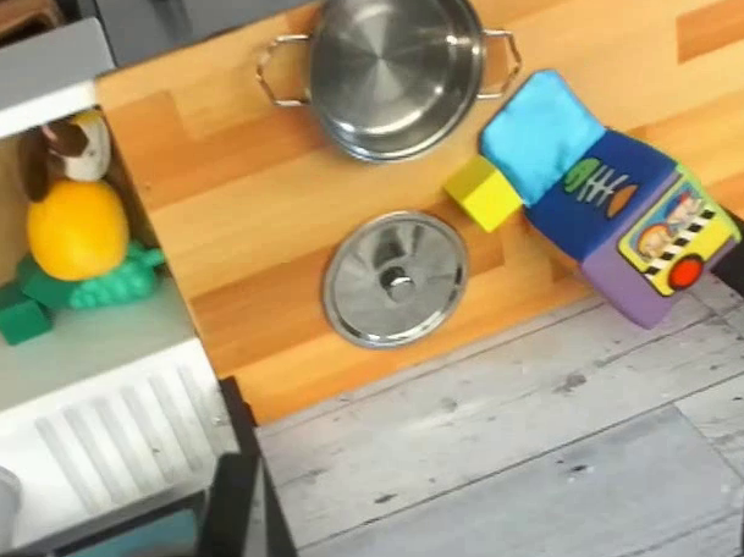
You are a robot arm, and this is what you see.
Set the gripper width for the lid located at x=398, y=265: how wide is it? 91 millimetres
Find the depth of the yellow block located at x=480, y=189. 518 millimetres
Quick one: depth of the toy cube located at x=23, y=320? 578 millimetres
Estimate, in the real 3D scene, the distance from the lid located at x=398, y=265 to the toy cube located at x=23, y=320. 244 millimetres
